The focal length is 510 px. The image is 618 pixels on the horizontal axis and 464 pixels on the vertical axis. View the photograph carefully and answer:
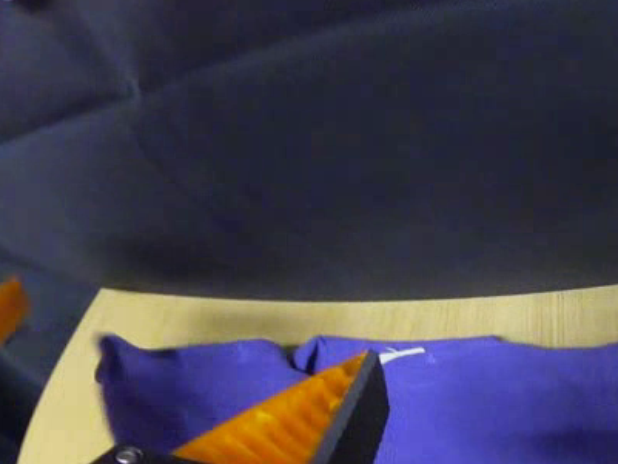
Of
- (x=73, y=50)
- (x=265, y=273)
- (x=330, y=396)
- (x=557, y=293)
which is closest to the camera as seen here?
(x=330, y=396)

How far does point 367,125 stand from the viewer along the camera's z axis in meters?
0.213

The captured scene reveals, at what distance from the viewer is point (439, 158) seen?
22.3 centimetres

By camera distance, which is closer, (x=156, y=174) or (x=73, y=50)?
(x=73, y=50)

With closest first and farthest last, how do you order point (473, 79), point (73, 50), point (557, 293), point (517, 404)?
point (473, 79), point (73, 50), point (517, 404), point (557, 293)

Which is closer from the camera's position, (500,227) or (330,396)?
(330,396)

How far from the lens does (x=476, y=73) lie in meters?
0.167

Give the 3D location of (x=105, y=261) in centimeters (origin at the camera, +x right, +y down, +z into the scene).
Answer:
(-23.9, 4.5, 53.9)

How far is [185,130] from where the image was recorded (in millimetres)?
249

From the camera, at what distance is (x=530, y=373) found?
12.65 inches

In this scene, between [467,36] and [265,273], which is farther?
[265,273]

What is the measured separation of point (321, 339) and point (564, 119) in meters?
0.326

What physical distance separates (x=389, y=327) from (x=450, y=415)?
120 millimetres

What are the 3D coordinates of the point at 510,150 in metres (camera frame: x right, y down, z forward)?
(0.090, -0.041, 0.205)

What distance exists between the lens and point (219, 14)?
6.74 inches

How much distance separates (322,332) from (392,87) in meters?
0.336

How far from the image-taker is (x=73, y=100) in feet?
0.821

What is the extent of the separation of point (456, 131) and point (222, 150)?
0.124m

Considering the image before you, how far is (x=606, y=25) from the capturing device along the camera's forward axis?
0.423ft

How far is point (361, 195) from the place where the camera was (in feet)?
0.889

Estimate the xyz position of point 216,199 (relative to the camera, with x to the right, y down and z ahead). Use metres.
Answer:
(-0.060, -0.021, 0.314)

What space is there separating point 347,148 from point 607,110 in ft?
0.396

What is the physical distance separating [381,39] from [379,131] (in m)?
0.058
